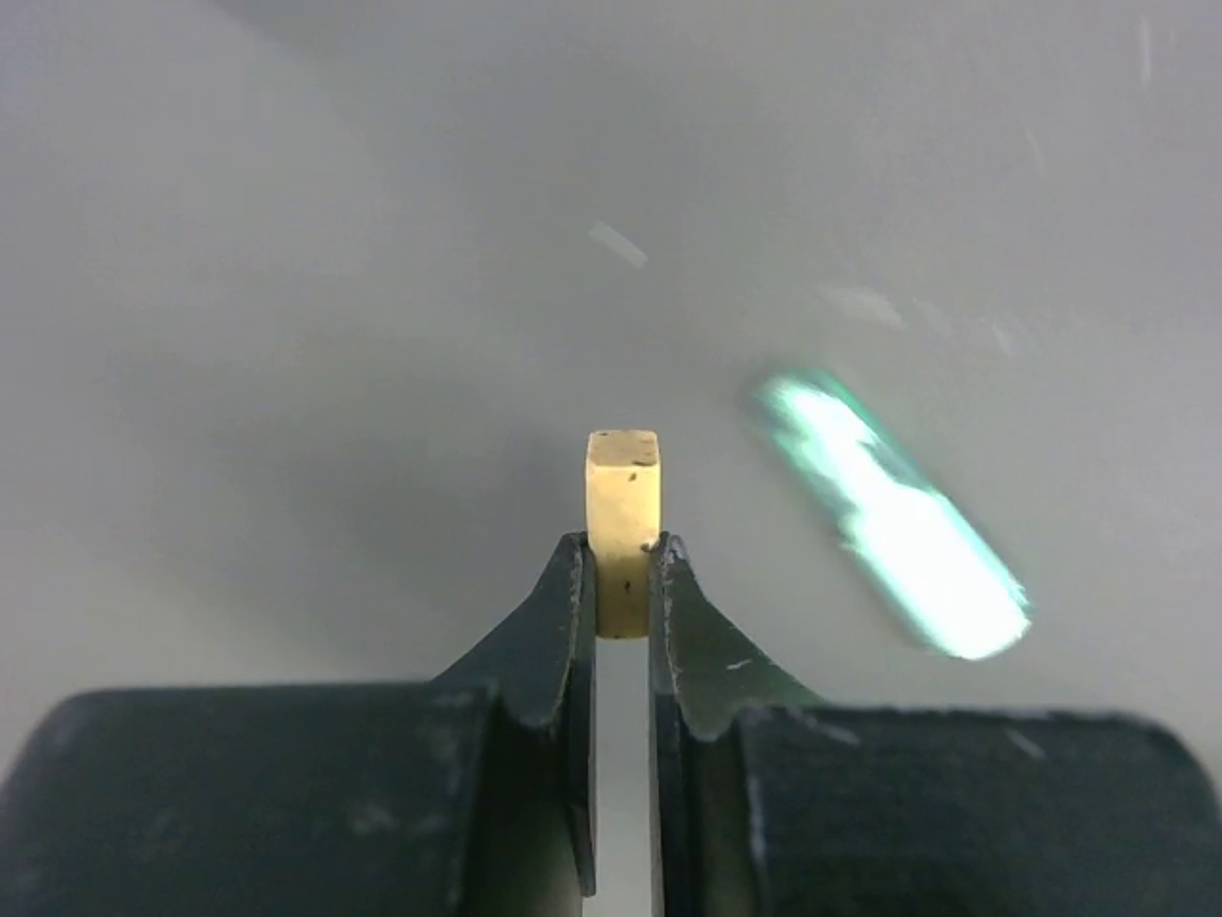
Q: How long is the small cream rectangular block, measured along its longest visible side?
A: 3.8 cm
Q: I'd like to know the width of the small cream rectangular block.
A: 1.2 cm
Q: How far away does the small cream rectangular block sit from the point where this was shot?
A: 12.6 cm
